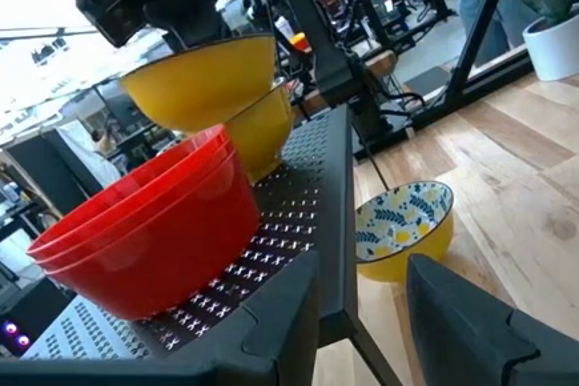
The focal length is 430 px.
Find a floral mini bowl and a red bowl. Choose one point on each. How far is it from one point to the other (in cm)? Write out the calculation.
Floral mini bowl: at (405, 218), depth ≈ 43.2 cm
Red bowl: at (145, 272), depth ≈ 18.9 cm
Difference in the image plane ≈ 15.6 cm
Depth difference = 43.2 − 18.9 = 24.3 cm
Straight-line distance = √(difference in the image plane² + depth difference²) = √(15.6² + 24.3²) = 28.9 cm
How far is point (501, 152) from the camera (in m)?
0.486
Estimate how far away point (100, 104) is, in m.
3.899
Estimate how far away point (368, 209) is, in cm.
44.6
